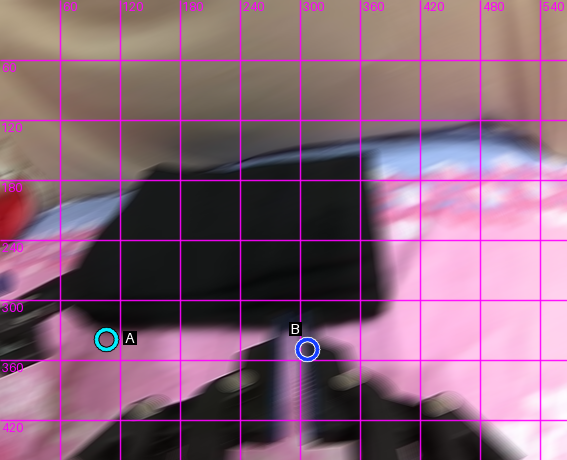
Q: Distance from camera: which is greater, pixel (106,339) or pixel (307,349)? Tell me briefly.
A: Of pixel (106,339) and pixel (307,349), the more distant from the viewpoint is pixel (106,339).
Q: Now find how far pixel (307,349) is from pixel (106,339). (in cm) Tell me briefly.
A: A straight line from pixel (106,339) to pixel (307,349) would be 25.2 cm long.
